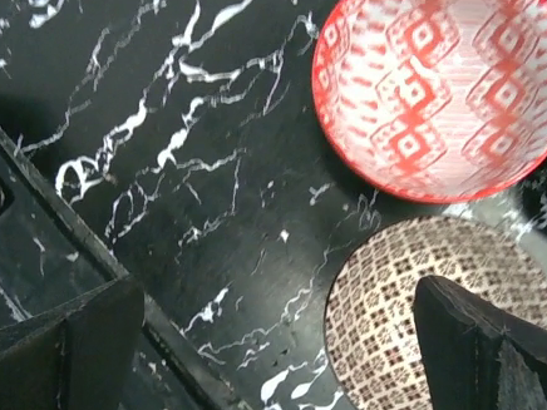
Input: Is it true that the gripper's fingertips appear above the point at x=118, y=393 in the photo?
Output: yes
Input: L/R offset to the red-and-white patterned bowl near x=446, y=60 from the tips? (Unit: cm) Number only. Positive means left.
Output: -8.7
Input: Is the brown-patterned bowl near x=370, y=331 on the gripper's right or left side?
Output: right
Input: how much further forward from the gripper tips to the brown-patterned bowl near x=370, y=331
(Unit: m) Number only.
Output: 0.054
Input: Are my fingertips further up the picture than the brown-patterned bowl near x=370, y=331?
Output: yes
